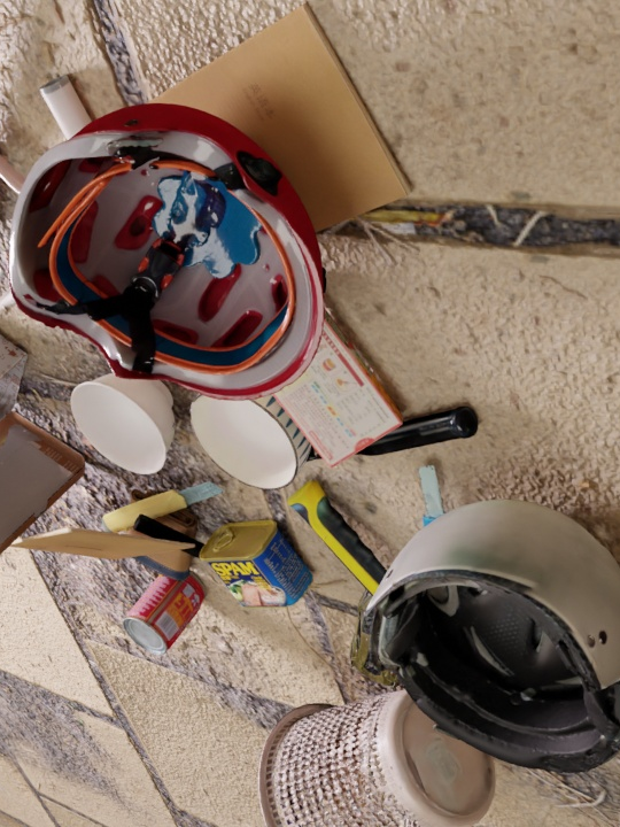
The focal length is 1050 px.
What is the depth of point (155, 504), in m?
1.171
